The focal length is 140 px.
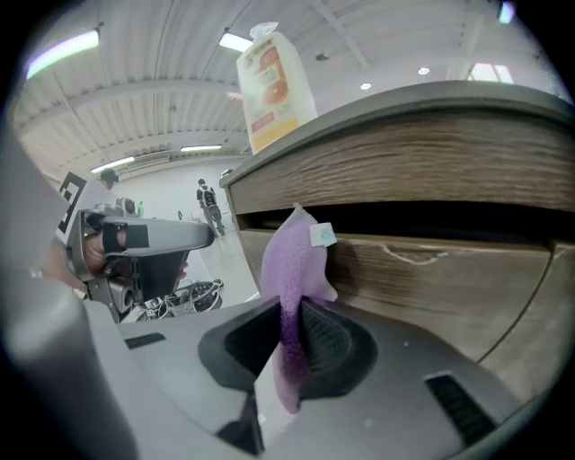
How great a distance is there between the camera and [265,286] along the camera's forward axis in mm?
112

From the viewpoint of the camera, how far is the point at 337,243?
0.117 m

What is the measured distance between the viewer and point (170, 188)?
3314 mm

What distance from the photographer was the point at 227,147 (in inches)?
157.91

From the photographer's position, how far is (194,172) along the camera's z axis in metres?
3.849

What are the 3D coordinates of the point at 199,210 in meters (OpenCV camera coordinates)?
(-3.006, -0.630, 3.957)

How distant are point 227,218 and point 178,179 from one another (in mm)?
2144

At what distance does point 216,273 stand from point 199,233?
1.717 m

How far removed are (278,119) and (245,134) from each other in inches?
185.13

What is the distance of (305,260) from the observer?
0.107 m

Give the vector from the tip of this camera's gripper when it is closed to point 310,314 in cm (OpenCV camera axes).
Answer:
(2.1, 0.4, -2.5)

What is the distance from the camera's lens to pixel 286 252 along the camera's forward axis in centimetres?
11.0

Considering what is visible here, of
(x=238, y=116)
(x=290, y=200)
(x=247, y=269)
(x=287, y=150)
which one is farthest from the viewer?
(x=238, y=116)

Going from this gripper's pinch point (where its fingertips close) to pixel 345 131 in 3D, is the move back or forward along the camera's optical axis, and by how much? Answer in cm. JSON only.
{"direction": "back", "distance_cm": 2.9}

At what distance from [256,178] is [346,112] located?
0.121 m

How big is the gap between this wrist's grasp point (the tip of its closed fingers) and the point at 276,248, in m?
0.038

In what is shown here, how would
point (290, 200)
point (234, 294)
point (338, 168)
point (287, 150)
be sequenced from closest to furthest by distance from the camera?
point (338, 168) → point (287, 150) → point (290, 200) → point (234, 294)

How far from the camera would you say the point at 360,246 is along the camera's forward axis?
4.03 inches

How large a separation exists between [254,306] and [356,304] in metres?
0.104

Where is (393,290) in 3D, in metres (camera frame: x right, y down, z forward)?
(0.087, 0.051, 0.092)

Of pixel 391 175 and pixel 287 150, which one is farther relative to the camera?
pixel 287 150

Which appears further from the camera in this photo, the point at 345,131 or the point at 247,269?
the point at 247,269

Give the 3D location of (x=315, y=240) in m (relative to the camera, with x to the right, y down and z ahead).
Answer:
(0.021, 0.009, 0.111)

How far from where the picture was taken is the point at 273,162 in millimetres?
131

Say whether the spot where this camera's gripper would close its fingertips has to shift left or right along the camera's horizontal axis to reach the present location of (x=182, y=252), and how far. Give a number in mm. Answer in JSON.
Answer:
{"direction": "left", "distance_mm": 108}

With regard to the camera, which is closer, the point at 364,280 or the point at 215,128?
the point at 364,280

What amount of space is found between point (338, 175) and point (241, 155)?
19.204ft
